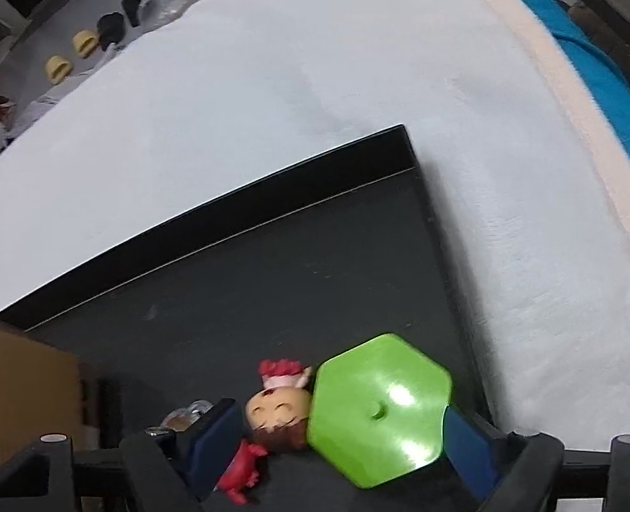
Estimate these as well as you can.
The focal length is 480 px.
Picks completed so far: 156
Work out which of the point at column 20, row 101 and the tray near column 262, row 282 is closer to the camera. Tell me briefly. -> That would be the tray near column 262, row 282.
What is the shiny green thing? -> It is a hexagonal plastic lid or plate with a small knob in the middle.
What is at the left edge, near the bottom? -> It looks like part of a brown cardboard box.
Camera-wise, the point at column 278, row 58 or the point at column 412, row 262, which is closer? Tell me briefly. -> The point at column 412, row 262 is closest.
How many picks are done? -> 156 picks
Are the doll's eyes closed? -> Yes, its eyes are drawn shut.
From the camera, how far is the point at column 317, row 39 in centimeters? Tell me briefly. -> Close to 35.0cm.
